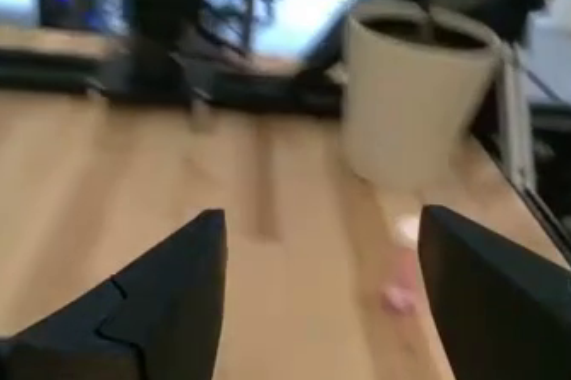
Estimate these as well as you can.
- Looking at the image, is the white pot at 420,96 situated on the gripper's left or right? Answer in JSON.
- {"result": "right"}
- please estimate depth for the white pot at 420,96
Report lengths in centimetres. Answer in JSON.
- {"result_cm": 45}
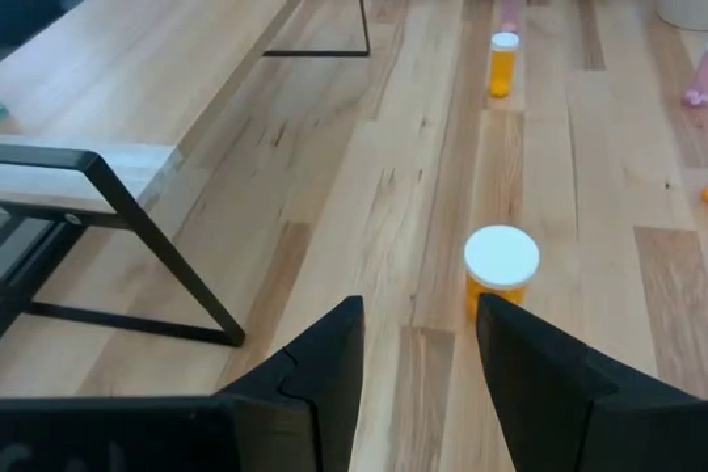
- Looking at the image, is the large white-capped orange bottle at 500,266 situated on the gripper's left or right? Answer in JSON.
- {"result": "right"}
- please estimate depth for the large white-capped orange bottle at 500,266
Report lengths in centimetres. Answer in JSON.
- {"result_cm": 26}
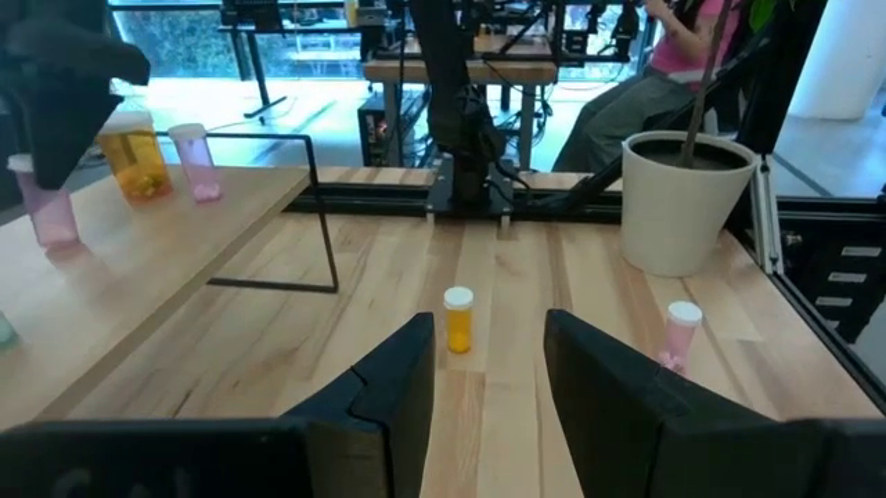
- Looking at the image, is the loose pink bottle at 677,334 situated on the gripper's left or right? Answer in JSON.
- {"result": "right"}
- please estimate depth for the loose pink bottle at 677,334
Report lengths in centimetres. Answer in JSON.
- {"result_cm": 38}
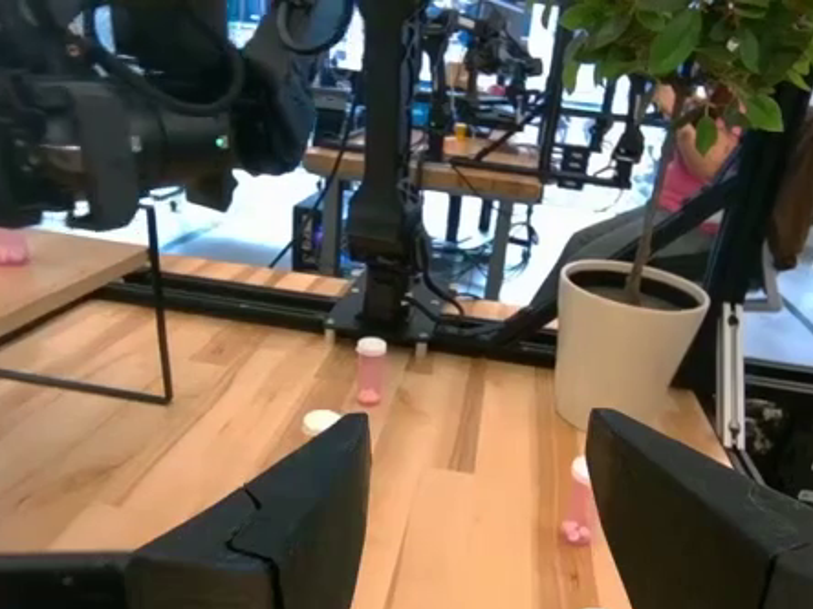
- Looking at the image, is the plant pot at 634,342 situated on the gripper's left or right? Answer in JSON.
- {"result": "right"}
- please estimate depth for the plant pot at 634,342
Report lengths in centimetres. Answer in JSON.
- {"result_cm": 51}
